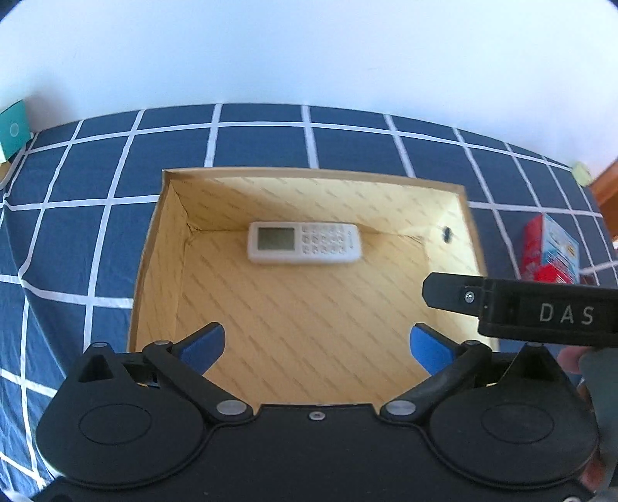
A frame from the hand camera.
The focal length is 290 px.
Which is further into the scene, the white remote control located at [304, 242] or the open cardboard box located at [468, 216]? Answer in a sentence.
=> Given the white remote control located at [304, 242] and the open cardboard box located at [468, 216], the farther one from the lens is the white remote control.
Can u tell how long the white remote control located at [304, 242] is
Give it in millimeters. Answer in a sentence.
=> Tip to tip, the white remote control located at [304, 242] measures about 131 millimeters.
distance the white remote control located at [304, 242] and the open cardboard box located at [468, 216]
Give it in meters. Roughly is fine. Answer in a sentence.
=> The segment joining the white remote control located at [304, 242] and the open cardboard box located at [468, 216] has a length of 0.18 meters.
